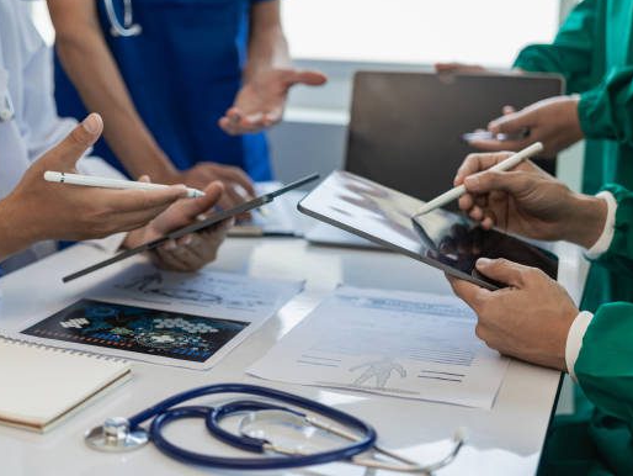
the white paper document seen at <165, 317> major axis length ... 0.29 m
the digital tablet seen at <419, 233> major axis length ... 0.27 m
the white paper document seen at <165, 317> distance from the blue stethoscope tubing seen at <246, 443> ... 0.33 m
